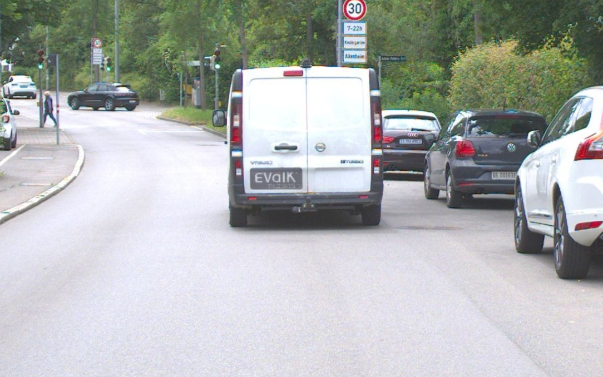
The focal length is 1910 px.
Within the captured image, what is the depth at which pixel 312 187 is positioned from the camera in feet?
71.8

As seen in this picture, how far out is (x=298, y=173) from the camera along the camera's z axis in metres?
21.9

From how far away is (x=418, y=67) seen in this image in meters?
78.1

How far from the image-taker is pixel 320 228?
74.6 ft

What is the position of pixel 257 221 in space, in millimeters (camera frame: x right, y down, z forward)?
(-519, 386, 22630)

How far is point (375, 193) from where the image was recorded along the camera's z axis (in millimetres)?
21986

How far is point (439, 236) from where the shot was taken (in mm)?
21161

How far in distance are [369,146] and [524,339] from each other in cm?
977

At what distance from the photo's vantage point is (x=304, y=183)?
863 inches

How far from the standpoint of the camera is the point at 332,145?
2195cm

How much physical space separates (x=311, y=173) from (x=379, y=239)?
148cm

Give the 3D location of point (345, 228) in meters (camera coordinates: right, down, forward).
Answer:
(0.53, 0.47, 22.64)

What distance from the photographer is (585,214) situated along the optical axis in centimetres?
1577

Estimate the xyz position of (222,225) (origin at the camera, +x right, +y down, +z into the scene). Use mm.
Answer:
(-957, 444, 23189)
